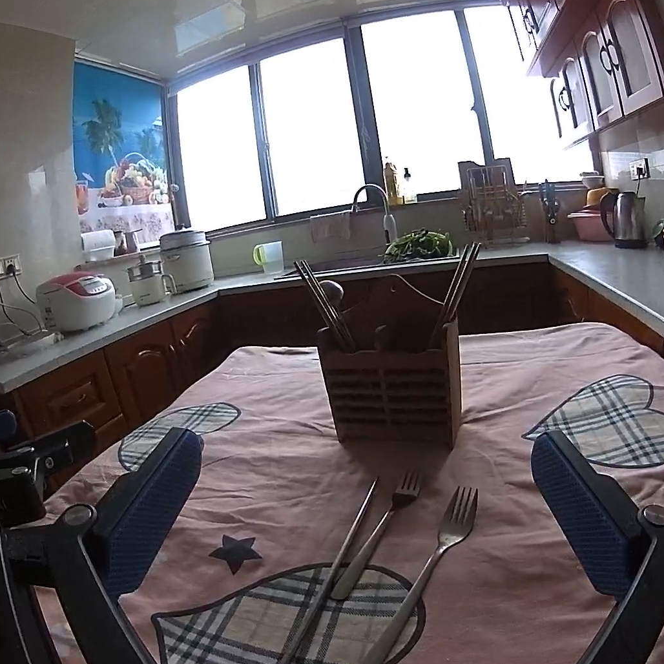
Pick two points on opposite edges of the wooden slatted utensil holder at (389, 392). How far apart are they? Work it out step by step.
Actual span: about 18.6 cm
Edges: (385, 278), (392, 439)
Apparent span = sqrt((392 - 385)^2 + (439 - 278)^2) = 161 px
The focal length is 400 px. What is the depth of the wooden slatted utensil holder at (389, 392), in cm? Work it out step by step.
Depth = focal length * actual span / apparent span = 400 * 18.6 / 161 = 46.2 cm
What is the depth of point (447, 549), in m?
0.265
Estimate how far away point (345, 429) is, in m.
0.456
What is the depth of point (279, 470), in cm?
40.8
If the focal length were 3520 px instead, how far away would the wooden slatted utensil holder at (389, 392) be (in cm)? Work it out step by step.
Depth = focal length * actual span / apparent span = 3520 * 18.6 / 161 = 406.7 cm
